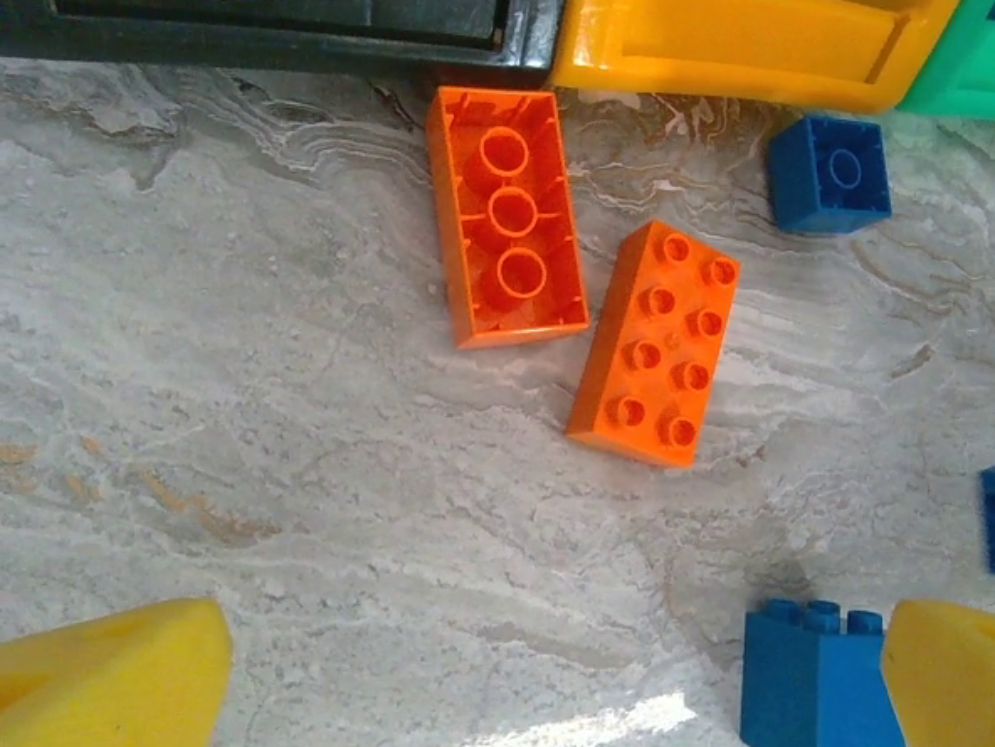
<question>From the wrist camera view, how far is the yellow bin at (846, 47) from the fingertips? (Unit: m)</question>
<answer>0.186 meters.</answer>
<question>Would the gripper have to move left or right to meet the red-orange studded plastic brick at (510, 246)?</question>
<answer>Left.</answer>
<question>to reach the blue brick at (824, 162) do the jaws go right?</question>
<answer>Yes.</answer>
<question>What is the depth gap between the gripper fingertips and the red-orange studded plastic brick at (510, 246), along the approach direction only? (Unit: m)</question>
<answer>0.101 meters.</answer>
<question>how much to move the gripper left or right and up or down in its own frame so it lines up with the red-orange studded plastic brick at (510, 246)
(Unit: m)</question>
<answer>0.012 meters left; 0.032 meters up.</answer>
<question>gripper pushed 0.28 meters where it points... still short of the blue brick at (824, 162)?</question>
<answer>No.</answer>
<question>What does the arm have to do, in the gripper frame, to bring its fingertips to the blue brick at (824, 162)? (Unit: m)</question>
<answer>0.086 meters right; 0.047 meters up; 0.152 meters forward.</answer>
